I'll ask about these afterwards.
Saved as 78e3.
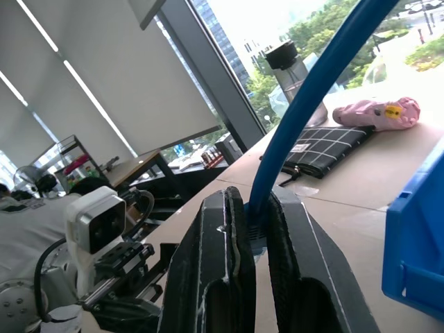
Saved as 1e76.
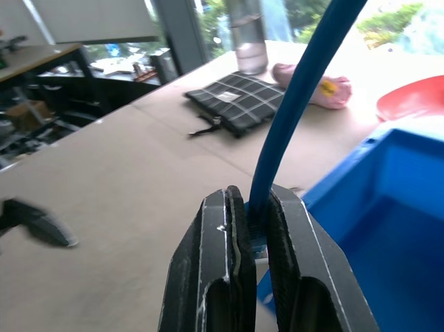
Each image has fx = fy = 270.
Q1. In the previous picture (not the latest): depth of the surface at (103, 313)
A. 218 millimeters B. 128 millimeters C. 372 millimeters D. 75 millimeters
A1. A

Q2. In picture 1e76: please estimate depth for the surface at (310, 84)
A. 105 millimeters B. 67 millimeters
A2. B

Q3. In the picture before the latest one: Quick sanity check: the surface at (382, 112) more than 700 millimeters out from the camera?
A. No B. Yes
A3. A

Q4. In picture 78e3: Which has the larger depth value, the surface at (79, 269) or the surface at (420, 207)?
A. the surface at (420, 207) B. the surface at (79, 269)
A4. B

